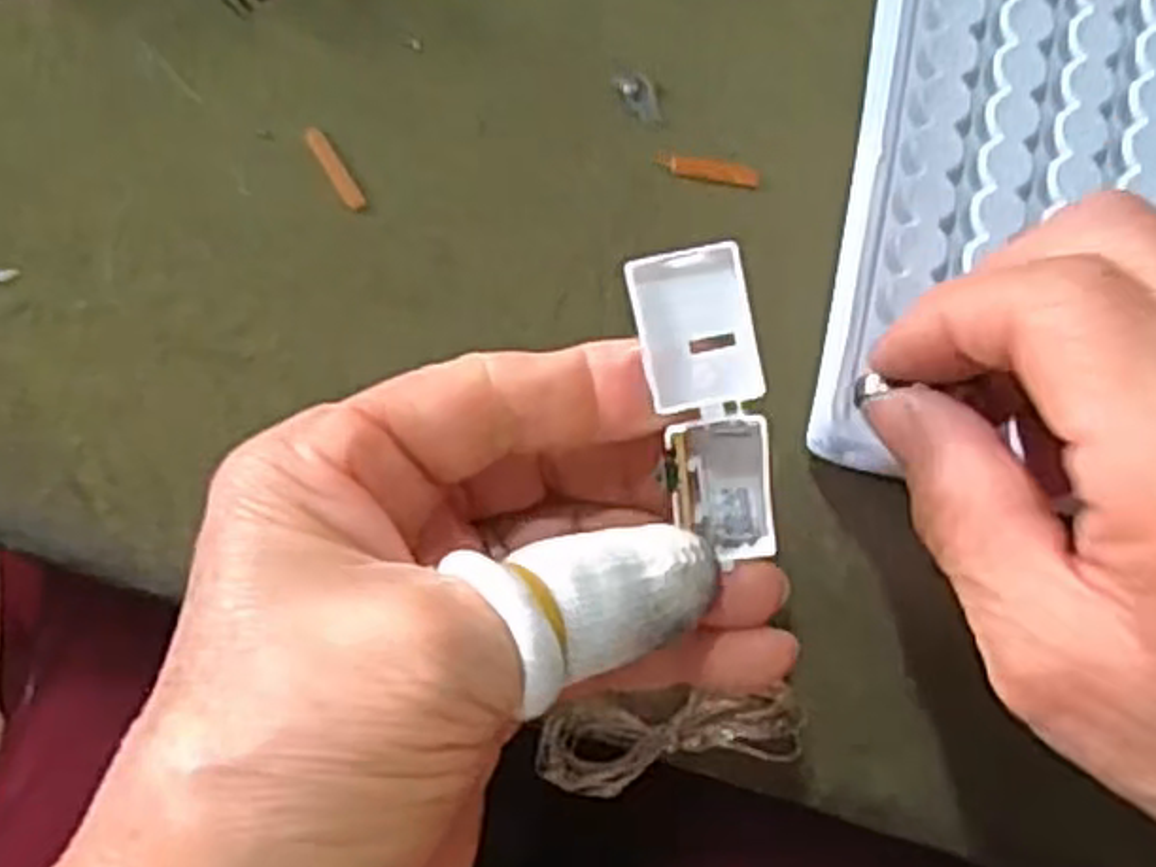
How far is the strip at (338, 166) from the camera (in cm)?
27.6
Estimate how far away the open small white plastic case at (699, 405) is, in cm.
21.1
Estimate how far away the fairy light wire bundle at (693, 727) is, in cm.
24.4
